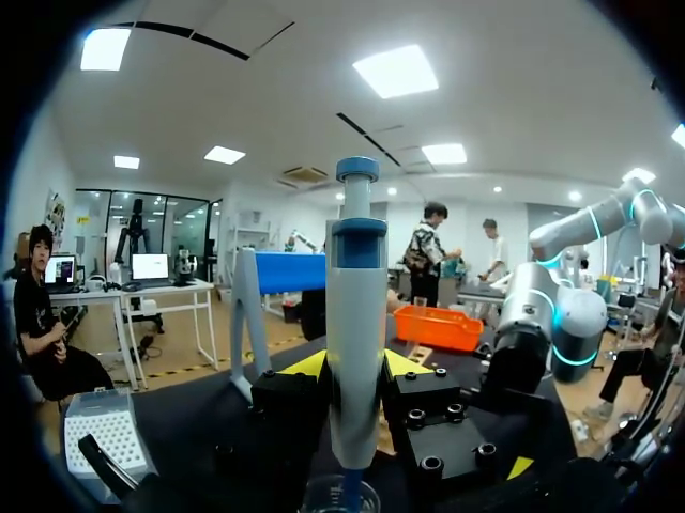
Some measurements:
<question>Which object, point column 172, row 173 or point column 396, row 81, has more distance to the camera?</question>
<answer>point column 172, row 173</answer>
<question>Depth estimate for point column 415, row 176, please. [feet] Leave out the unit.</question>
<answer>12.7</answer>
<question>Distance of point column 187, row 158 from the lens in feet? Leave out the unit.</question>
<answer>9.5</answer>
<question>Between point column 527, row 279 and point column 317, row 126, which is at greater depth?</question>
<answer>point column 317, row 126</answer>
